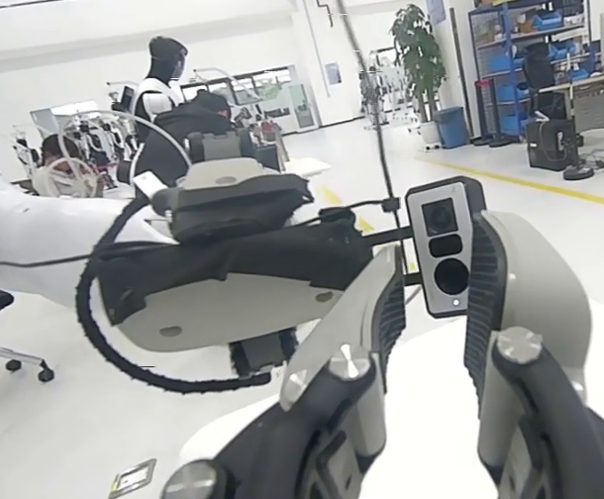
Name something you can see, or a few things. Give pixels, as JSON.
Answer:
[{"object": "black zip tie", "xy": [358, 52]}]

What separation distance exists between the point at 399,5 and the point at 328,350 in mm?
7235

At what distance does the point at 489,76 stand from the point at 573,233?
9.971ft

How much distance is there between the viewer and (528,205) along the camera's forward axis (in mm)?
2859

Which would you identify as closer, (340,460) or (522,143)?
(340,460)

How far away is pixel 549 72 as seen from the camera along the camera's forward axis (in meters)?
3.840

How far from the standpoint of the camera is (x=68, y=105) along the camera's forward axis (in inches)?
275.20

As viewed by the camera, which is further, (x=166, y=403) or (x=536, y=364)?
(x=166, y=403)

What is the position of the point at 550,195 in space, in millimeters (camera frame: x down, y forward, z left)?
(-406, 2926, -1838)

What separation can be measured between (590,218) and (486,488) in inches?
101.81

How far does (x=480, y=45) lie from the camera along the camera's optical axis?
448.7 cm

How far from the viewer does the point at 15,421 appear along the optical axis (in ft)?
8.287

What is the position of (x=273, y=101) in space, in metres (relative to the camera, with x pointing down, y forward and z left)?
(-2.257, 7.077, 0.328)

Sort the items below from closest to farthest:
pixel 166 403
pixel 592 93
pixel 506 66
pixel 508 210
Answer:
1. pixel 166 403
2. pixel 508 210
3. pixel 592 93
4. pixel 506 66

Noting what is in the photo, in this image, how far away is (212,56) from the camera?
709.5 centimetres

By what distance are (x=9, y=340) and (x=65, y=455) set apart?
1.731m

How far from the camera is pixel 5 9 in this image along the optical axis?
6842 mm

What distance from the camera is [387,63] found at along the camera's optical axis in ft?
20.828
